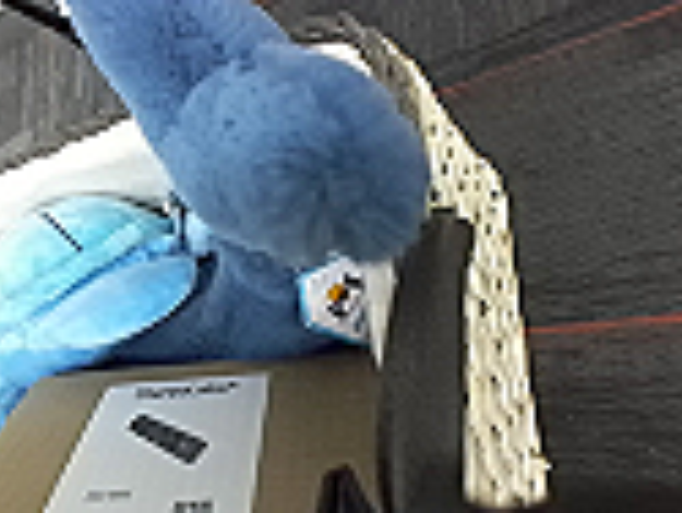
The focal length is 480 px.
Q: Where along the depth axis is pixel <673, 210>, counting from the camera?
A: The depth of pixel <673, 210> is 0.523 m.
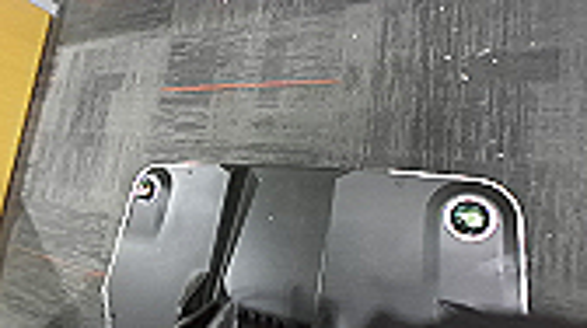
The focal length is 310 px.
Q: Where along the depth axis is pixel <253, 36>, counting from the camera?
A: The depth of pixel <253, 36> is 0.903 m.
